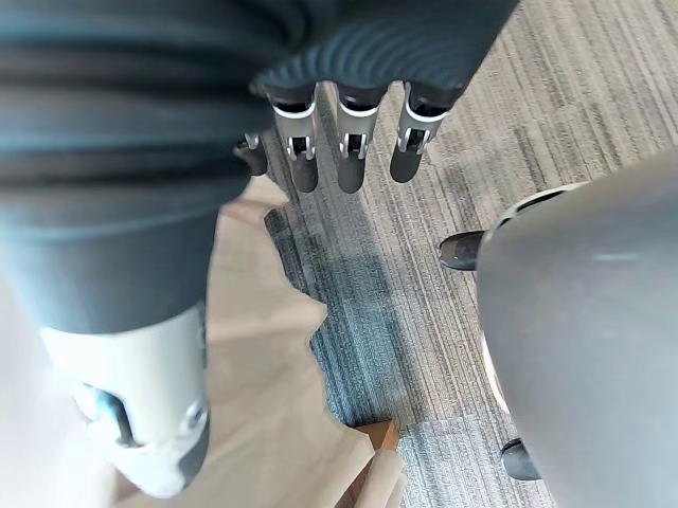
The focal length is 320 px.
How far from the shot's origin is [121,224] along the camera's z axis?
0.05 metres

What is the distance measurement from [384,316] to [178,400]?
0.54m

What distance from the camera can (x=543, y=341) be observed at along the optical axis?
0.439ft

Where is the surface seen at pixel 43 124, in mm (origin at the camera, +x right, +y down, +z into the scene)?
(-37, -19, 41)

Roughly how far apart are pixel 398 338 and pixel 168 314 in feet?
1.82

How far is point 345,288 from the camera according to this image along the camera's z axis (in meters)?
0.60

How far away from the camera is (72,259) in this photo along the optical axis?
0.05 m

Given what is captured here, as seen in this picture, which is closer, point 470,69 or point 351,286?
point 470,69

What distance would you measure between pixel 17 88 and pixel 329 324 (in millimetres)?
593

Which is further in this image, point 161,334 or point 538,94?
point 538,94

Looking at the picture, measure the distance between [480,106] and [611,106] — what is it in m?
0.19

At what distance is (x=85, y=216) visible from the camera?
1.82 inches

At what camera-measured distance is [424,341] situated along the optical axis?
1.866ft

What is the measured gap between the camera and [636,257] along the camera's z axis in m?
0.10

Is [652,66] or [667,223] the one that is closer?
[667,223]

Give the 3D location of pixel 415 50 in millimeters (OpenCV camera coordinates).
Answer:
(19, -48, 71)

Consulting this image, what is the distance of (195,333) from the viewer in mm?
68
